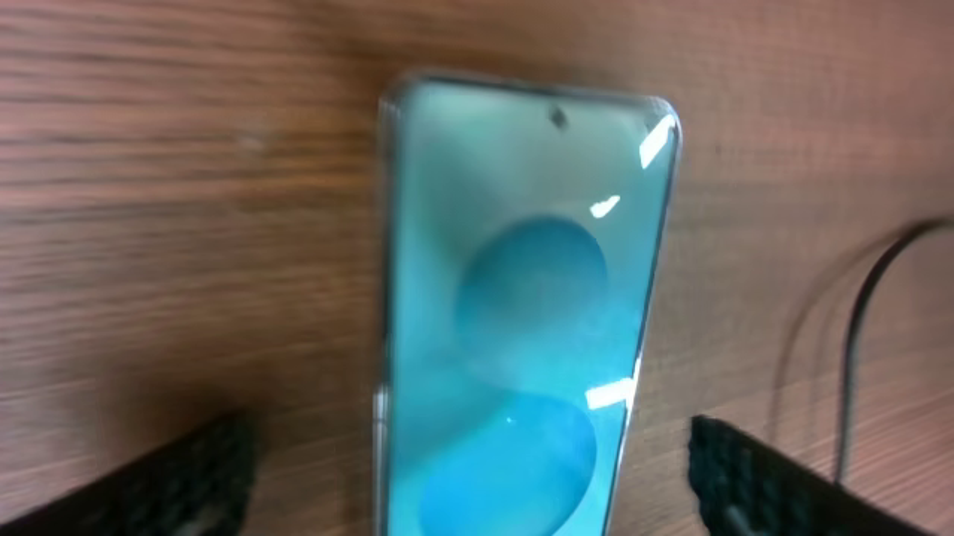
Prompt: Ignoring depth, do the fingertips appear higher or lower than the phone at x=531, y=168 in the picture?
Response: lower

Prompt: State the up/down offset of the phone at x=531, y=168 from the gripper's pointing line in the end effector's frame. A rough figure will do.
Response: 5 cm up

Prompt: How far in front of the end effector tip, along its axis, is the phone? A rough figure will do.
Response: about 3 cm

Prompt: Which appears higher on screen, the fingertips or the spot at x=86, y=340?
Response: the spot at x=86, y=340

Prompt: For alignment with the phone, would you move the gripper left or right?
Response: right

